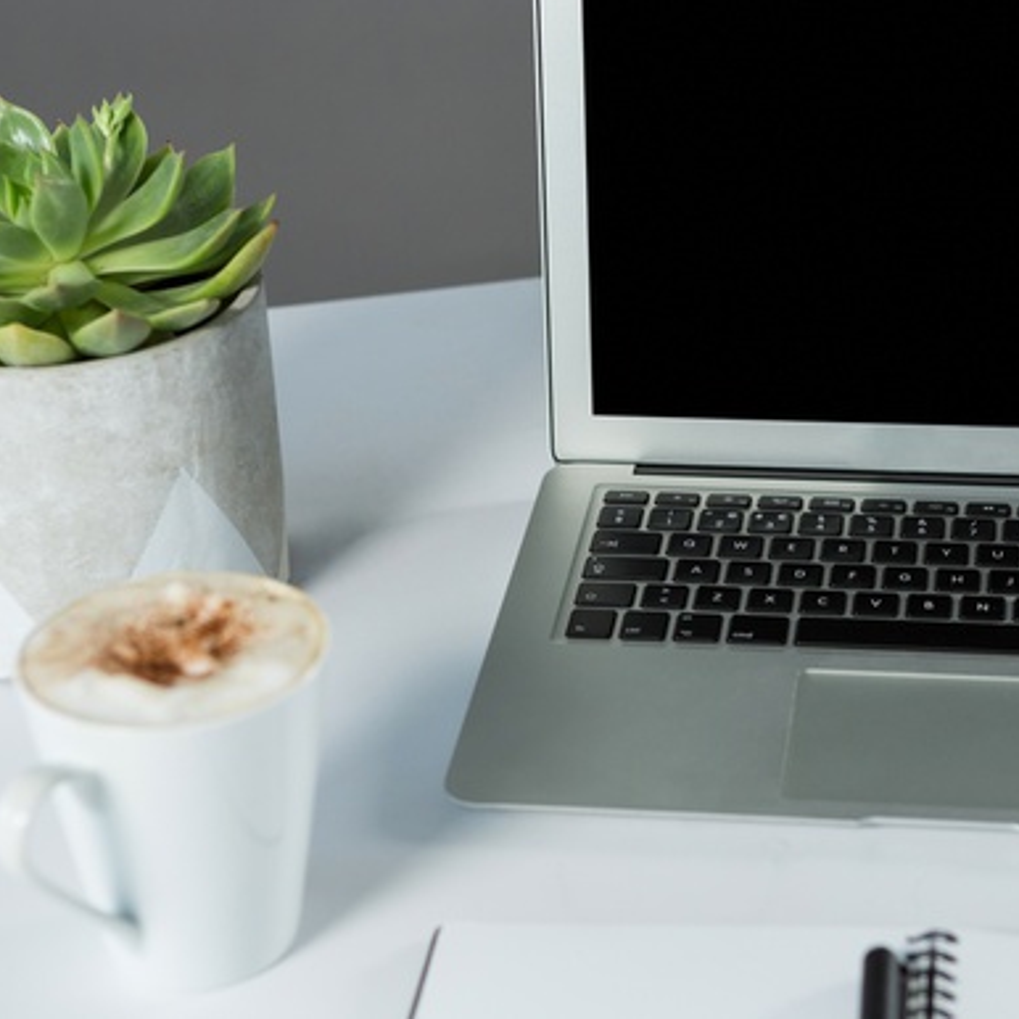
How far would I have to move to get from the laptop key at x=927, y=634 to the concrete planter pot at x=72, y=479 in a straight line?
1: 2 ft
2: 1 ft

2

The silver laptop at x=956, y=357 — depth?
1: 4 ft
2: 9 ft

1

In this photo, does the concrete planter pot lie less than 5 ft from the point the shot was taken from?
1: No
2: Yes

2

